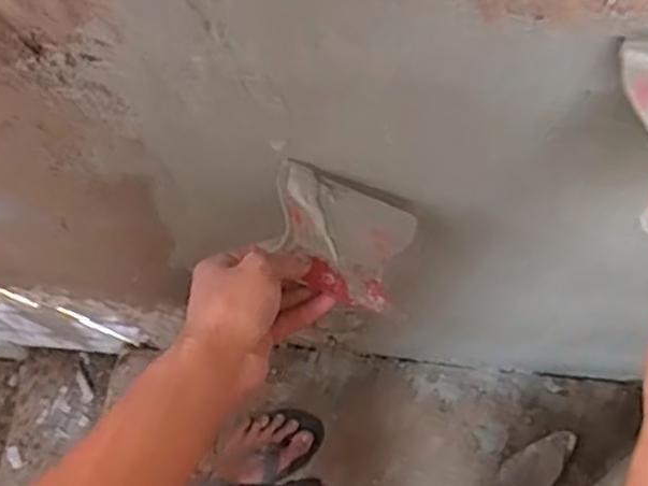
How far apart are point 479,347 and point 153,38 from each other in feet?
3.530

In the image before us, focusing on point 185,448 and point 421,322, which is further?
point 421,322

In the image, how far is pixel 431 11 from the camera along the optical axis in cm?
41.0

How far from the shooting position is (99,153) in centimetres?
68.1

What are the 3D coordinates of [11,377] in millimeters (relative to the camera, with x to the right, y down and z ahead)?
(-837, 361, 2083)

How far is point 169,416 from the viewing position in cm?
44.8

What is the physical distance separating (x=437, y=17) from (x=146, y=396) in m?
0.273

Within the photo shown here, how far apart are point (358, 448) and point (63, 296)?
58.6cm

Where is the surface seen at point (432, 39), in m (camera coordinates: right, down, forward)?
(0.063, -0.118, 0.447)

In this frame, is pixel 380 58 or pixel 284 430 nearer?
pixel 380 58

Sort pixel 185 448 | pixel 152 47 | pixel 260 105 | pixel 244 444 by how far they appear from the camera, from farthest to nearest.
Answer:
pixel 244 444 > pixel 260 105 > pixel 152 47 > pixel 185 448

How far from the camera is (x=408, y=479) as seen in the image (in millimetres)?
1401

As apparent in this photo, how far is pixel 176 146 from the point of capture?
667 mm

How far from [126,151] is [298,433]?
0.833 m

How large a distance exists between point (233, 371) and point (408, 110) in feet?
0.708

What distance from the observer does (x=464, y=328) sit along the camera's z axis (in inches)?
56.43

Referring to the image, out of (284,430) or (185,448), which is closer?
(185,448)

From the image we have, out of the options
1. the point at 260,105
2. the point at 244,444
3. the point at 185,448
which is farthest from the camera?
the point at 244,444

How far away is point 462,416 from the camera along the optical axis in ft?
4.688

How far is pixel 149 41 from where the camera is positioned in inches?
19.60

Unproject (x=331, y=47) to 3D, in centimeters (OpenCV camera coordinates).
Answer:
(0.5, -11.9, 47.1)

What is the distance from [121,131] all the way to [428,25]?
31.4 cm

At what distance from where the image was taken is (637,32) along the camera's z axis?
1.293ft
